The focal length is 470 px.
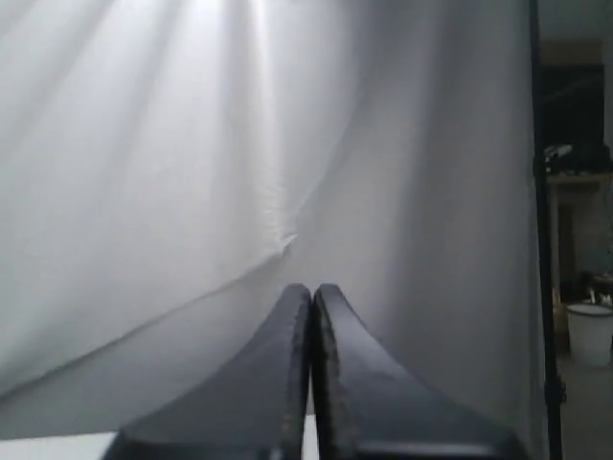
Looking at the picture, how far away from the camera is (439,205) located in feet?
2.92

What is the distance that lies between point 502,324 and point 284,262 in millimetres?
433

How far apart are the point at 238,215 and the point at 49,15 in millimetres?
481

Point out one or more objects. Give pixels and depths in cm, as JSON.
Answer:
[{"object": "pale cloth backdrop", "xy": [192, 144], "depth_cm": 86.2}]

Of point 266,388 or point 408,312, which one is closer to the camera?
point 266,388

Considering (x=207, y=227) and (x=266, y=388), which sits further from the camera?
(x=207, y=227)

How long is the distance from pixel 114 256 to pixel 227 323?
0.24 metres

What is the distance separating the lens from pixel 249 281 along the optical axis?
88.1 cm

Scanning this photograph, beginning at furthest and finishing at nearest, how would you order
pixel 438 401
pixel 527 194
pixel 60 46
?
1. pixel 527 194
2. pixel 60 46
3. pixel 438 401

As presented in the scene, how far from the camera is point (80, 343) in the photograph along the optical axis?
0.87 metres

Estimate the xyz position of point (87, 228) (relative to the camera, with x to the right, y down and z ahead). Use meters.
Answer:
(-0.397, 0.033, 0.863)

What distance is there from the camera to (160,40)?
0.85 meters

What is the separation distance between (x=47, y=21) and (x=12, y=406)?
0.70 m

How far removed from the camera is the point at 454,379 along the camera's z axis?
2.981 feet

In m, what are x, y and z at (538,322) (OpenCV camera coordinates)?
(0.446, 0.215, 0.916)

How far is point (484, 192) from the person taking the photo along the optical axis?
89.7 centimetres

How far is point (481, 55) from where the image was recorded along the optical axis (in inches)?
34.88

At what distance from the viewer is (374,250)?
889 mm
